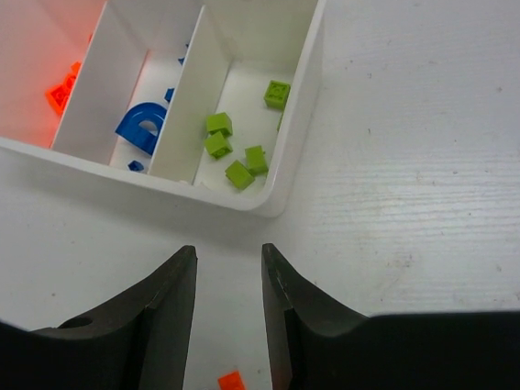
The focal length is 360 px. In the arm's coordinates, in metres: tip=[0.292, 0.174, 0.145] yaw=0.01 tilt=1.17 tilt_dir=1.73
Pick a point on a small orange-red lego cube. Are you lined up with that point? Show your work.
Small orange-red lego cube: pixel (232, 385)
Where the gripper would land if lowered straight down: (289, 275)
Error right in the picture ≈ -0.044 m
Error up in the picture ≈ -0.076 m
Picture right, in the arm's axes = (cos(yaw), sin(yaw)) = (cos(0.01), sin(0.01)) = (1.000, 0.010)
Picture up, in the arm's axes = (-sin(yaw), cos(yaw)) = (-0.010, 1.000)
Move = error right × picture right + error up × picture up = -0.044 × (1.000, 0.010) + (-0.076) × (-0.010, 1.000) = (-0.043, -0.076) m
Target = tip + move = (0.292, 0.174) + (-0.043, -0.076) = (0.249, 0.098) m
Distance to move = √((-0.043)² + (-0.076)²) = 0.087 m
Lined up (within 0.02 m)? 0.087 ≥ 0.02, so no
